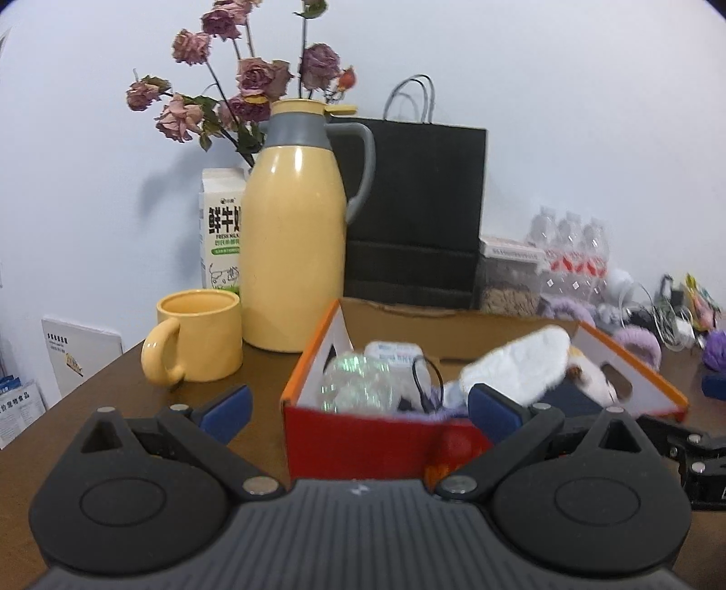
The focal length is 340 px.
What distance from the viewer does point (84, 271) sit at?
68.7 centimetres

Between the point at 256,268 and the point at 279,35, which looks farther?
the point at 279,35

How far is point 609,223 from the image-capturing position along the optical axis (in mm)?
572

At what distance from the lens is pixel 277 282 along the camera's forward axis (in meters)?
0.383

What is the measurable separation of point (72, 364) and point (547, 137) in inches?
54.88

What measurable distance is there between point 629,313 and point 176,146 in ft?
3.480

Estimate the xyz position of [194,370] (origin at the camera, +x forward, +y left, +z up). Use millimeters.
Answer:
(313, 169, -69)

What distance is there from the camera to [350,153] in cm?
49.6

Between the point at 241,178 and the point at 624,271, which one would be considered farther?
the point at 624,271

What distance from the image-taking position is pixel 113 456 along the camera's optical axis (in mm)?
55

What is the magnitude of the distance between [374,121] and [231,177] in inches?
9.41

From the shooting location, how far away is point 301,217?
1.210 ft

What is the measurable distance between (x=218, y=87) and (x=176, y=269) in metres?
0.399

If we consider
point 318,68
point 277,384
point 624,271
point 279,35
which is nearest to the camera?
point 277,384

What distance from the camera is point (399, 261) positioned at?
0.523m

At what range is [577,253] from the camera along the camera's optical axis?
0.555 m

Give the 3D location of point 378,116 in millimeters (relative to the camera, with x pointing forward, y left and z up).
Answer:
(559, -32, 344)
